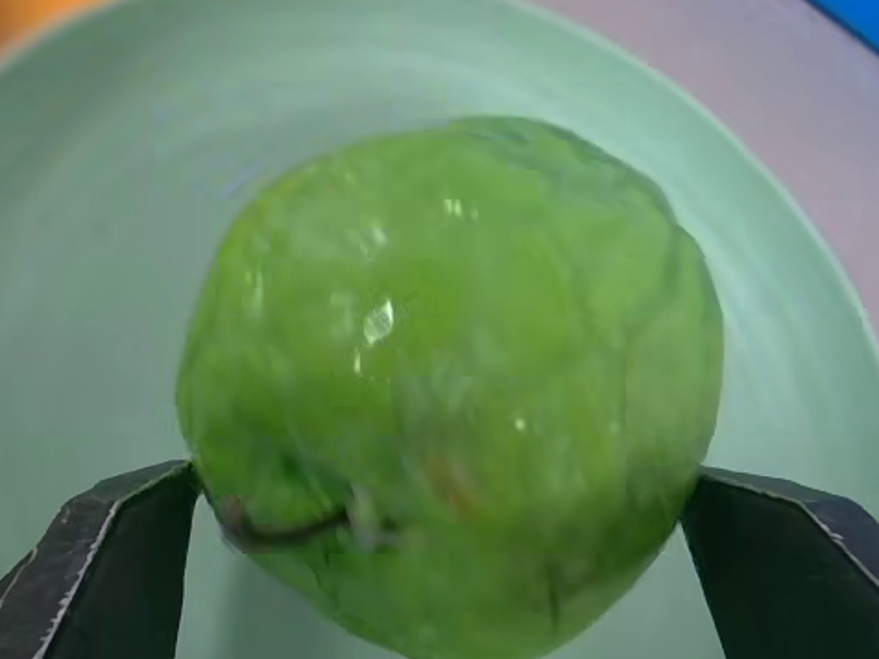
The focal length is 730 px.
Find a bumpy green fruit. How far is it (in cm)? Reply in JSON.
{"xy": [453, 360], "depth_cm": 7.3}
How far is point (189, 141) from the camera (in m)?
0.147
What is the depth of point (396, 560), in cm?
8.0
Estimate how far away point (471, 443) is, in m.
0.073
